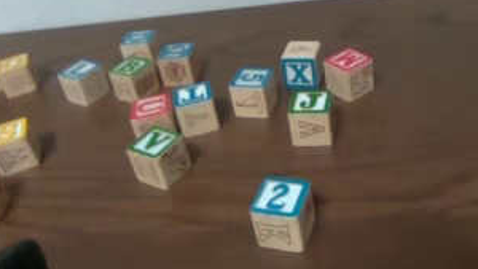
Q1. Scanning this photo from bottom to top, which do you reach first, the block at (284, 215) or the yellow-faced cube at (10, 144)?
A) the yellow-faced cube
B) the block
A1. B

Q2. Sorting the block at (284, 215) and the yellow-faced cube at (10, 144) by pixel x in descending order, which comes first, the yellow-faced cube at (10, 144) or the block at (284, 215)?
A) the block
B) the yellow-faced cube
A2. A

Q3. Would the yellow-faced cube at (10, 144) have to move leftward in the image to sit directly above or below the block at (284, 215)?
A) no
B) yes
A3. A

